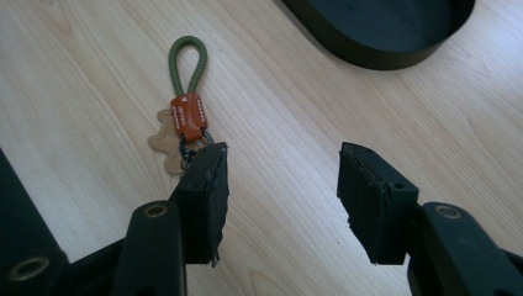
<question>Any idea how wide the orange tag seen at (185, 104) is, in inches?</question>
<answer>1.0 inches.</answer>
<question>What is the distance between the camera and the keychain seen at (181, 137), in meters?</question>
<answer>0.213 meters.</answer>
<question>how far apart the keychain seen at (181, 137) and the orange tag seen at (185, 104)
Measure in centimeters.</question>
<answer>2.8 centimeters.</answer>
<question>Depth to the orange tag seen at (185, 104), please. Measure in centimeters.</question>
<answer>21.8 centimeters.</answer>
